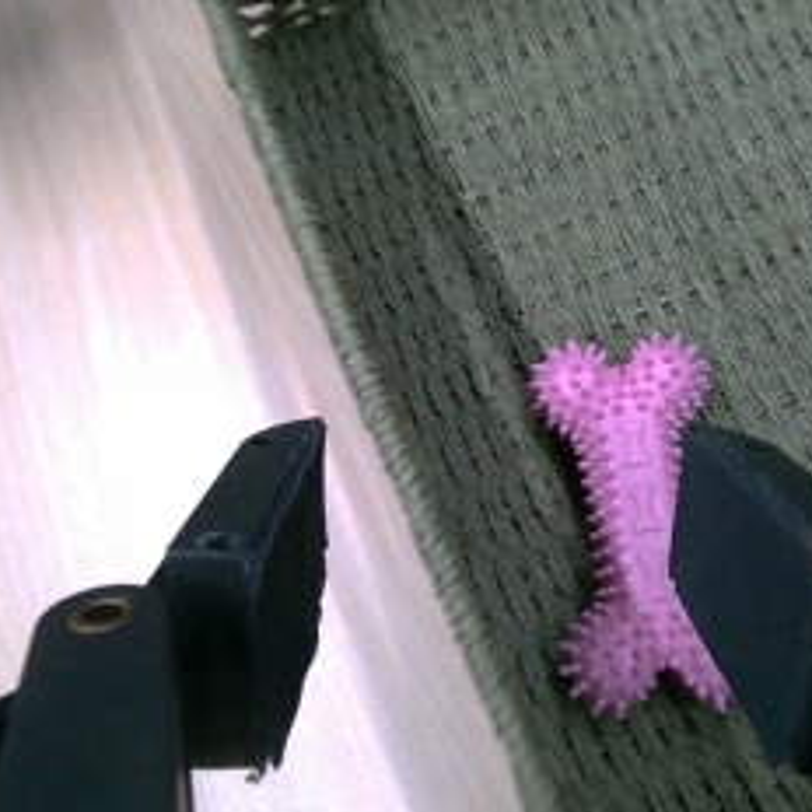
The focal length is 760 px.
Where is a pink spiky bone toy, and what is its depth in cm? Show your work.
Position in the image: (631, 509)
Endpoints: (620, 365), (641, 697)
Apparent span = sqrt((641 - 620)^2 + (697 - 365)^2) = 333 px
Actual span: about 10.1 cm
Distance = focal length * actual span / apparent span = 760 * 10.1 / 333 = 23.1 cm
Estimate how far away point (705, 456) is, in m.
0.10
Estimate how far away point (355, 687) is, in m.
0.26
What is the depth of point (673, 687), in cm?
24.0
